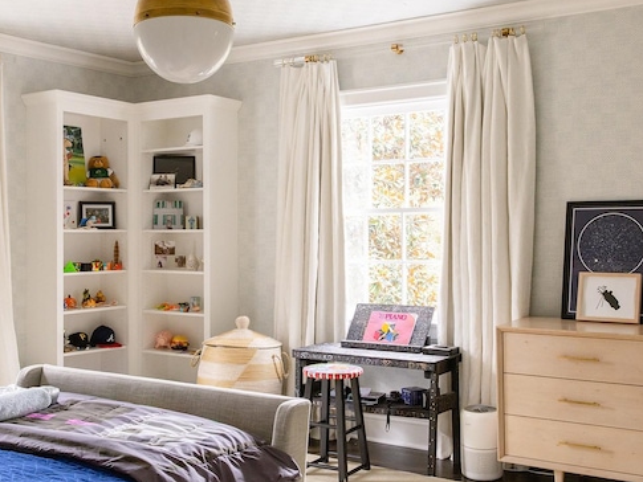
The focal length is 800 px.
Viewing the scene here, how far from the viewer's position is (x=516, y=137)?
181 inches

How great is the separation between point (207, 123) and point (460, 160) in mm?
1760

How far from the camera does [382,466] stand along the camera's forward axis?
462 centimetres

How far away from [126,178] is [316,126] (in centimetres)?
150

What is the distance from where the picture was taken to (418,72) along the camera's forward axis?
502 centimetres

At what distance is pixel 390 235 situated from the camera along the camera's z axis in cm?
522

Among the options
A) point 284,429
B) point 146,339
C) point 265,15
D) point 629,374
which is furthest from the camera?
point 146,339

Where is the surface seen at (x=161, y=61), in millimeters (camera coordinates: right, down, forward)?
(-479, -536, 2388)

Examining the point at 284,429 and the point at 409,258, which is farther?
the point at 409,258

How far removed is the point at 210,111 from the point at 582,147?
2.42 meters

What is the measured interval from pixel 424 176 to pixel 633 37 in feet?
4.67

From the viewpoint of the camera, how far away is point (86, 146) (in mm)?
5742

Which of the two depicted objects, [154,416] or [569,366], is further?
[569,366]

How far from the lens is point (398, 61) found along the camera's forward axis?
5.09 metres

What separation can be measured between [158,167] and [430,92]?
2.04 meters

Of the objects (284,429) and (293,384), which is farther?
(293,384)

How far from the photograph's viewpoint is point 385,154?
5242 mm

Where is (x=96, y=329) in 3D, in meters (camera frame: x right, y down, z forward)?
(-1.64, 0.64, 5.78)

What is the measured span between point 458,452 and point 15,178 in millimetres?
3329

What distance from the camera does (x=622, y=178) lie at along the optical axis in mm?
4393

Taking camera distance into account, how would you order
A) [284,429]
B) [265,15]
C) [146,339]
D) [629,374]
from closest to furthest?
1. [284,429]
2. [629,374]
3. [265,15]
4. [146,339]

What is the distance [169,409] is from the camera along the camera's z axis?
10.4 ft

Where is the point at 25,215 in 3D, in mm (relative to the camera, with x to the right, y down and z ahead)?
(-1998, -175, 5354)
